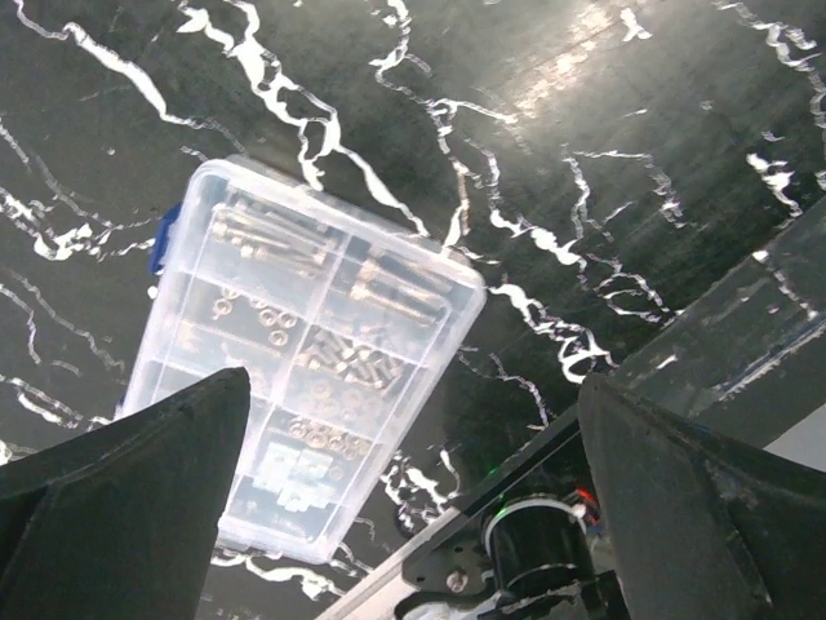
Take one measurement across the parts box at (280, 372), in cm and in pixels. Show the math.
Physical size ≈ 13.5 cm
Endpoints: (150, 313), (407, 431)
Apparent size = √((407 - 150)² + (431 - 313)²) = 283 px
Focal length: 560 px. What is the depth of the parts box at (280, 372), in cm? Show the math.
Distance from the camera = focal length · physical size / apparent size = 560 · 13.5 / 283 = 26.7 cm
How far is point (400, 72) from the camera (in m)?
0.245
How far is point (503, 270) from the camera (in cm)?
29.2
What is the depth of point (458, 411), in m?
0.335
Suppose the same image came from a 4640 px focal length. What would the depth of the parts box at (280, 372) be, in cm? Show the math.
Distance from the camera = focal length · physical size / apparent size = 4640 · 13.5 / 283 = 221.3 cm
